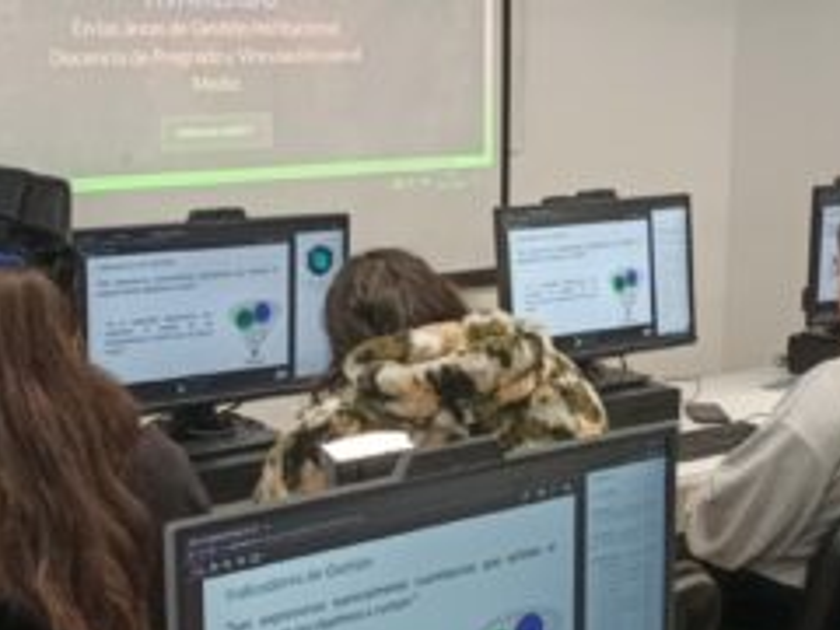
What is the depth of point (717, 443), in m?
3.998
